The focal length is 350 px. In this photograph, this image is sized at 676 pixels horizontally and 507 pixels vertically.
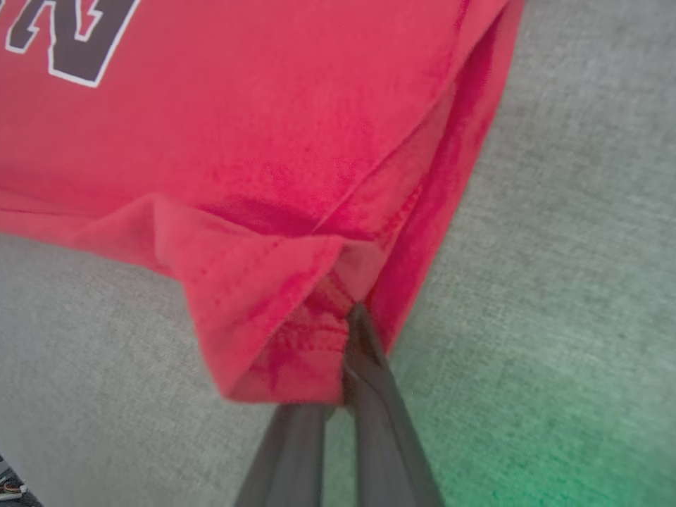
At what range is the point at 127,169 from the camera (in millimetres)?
123

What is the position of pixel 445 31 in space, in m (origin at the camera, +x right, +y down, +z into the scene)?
(0.029, -0.059, 0.092)

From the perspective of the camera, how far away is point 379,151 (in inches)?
3.73

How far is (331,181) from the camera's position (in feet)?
0.326

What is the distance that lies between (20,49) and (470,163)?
20.0 centimetres

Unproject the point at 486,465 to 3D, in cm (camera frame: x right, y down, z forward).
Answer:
(3.5, 5.1, 8.3)

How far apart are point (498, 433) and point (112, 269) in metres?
0.134

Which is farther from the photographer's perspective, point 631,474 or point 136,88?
point 136,88

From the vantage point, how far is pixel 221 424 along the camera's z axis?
10.6 centimetres

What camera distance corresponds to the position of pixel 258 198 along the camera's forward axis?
0.350 feet

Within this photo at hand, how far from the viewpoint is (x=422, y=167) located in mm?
91

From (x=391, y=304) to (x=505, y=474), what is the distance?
0.156 ft

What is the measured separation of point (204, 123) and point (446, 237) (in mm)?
86

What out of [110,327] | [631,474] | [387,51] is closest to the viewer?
[631,474]

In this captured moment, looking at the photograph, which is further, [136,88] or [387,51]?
[136,88]

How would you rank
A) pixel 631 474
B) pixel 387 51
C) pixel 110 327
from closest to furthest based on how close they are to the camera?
pixel 631 474
pixel 387 51
pixel 110 327

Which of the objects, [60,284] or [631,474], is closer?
[631,474]

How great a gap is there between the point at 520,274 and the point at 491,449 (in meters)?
0.042

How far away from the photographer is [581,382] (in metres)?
0.078

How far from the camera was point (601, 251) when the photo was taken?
8.0 centimetres

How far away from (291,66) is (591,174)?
8.7 cm

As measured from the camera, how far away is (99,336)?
12.6 cm

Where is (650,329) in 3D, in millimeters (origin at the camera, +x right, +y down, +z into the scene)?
(69, 17, 76)
